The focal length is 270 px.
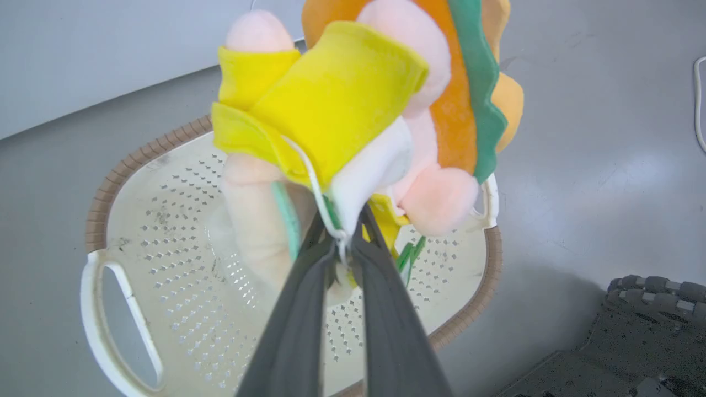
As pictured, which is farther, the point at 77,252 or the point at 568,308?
the point at 568,308

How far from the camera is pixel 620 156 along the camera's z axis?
1.515 feet

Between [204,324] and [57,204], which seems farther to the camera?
[57,204]

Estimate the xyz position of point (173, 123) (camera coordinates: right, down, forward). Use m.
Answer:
(-0.235, -0.092, 0.355)

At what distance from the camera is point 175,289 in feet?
0.75

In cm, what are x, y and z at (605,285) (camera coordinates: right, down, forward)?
(41.7, 15.2, 42.3)

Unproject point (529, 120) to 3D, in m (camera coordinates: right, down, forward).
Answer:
(0.301, -0.121, 0.447)

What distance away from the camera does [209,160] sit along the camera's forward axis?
0.23 metres

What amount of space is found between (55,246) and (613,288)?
787 millimetres

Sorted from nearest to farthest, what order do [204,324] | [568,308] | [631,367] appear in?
[204,324]
[631,367]
[568,308]

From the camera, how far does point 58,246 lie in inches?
12.74

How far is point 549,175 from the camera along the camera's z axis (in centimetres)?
43.9

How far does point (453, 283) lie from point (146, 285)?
0.27 m

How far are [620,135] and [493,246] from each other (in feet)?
1.47

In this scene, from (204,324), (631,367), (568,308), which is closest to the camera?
(204,324)

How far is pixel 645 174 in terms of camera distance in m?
0.46

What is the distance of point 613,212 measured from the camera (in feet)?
1.46

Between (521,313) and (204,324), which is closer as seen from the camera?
(204,324)

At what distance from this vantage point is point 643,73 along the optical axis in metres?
0.50

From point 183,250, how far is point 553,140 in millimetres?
557

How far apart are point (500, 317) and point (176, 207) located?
17.42 inches

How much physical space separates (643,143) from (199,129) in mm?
711

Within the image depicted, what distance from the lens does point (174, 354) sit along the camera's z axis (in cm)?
19.6
